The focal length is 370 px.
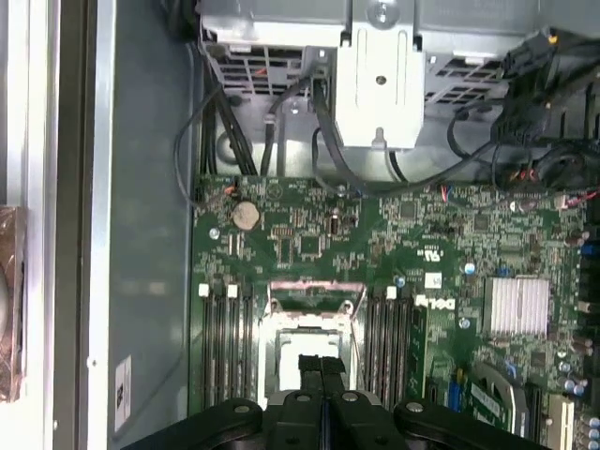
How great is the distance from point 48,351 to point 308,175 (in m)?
0.264

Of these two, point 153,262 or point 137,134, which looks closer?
point 137,134

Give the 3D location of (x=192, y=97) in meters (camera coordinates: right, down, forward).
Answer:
(-0.079, -0.097, 0.271)

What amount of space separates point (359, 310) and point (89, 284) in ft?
0.665

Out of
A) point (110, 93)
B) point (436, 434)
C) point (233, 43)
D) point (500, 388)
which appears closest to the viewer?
point (436, 434)

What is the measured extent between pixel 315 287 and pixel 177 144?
14.4cm

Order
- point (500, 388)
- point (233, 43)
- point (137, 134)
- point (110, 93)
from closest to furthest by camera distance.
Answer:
1. point (110, 93)
2. point (137, 134)
3. point (233, 43)
4. point (500, 388)

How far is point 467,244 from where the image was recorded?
291 millimetres

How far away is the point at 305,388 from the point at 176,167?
0.171 meters

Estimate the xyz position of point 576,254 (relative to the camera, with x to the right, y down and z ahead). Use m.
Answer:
(0.221, 0.020, 0.294)

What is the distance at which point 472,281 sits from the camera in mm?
287

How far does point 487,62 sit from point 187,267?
0.240 m

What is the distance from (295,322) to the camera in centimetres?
28.3

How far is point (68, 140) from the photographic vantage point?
5.13 inches

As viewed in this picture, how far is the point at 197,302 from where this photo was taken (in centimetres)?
28.4

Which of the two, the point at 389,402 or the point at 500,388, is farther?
the point at 389,402

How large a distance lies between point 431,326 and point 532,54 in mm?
197

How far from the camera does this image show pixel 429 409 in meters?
0.103

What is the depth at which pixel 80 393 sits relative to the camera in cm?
13.4

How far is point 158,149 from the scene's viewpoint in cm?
21.0

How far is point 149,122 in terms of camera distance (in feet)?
0.633

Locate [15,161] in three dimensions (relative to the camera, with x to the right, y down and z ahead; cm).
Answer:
(-23.6, -5.6, 30.4)

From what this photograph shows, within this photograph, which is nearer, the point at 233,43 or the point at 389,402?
the point at 233,43
